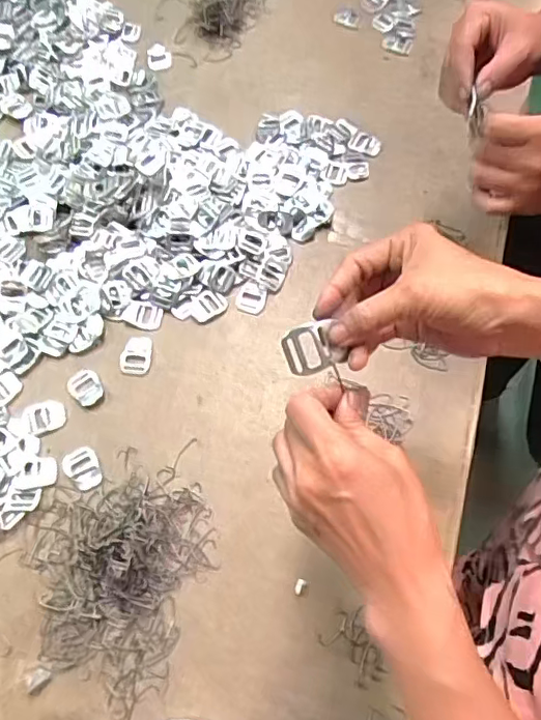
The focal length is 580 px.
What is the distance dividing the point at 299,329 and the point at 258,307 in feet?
0.878

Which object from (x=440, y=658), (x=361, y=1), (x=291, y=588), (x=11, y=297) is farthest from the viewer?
(x=361, y=1)

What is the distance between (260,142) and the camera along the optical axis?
68.8 cm

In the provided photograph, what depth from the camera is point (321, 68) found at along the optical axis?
0.746 meters

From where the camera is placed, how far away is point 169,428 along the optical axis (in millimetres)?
566

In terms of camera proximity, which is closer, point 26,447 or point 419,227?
point 419,227

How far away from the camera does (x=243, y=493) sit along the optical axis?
0.543m

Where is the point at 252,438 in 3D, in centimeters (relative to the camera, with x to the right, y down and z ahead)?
(-1.7, 7.6, 56.2)

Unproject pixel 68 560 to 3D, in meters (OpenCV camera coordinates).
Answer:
(-0.178, 0.177, 0.517)

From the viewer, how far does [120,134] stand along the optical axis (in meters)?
0.660

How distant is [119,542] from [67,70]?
0.577m

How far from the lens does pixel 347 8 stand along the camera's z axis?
0.764m

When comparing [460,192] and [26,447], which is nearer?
[26,447]

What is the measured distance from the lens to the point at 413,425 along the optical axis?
1.844 feet

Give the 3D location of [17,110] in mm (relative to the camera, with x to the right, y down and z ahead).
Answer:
(-309, -304, 713)

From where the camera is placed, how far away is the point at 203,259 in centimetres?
62.0

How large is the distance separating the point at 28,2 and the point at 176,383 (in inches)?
21.91

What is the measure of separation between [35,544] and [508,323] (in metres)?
0.439

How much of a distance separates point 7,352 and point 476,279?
18.41 inches

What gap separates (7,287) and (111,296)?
113 mm

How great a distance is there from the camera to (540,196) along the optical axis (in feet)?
1.478

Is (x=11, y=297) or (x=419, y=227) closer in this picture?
(x=419, y=227)

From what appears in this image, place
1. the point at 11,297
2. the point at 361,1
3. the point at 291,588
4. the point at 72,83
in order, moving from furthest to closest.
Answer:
the point at 361,1 > the point at 72,83 > the point at 11,297 > the point at 291,588
